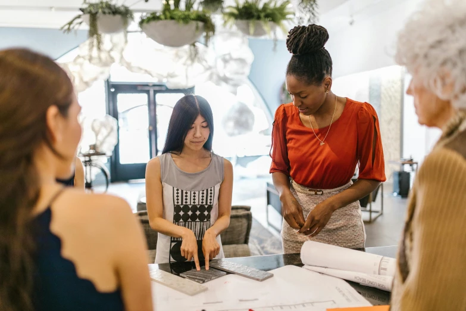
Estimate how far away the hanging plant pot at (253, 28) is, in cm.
306.1
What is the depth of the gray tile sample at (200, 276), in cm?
138.9
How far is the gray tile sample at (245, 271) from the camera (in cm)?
142.2
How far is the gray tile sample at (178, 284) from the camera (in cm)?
131.1
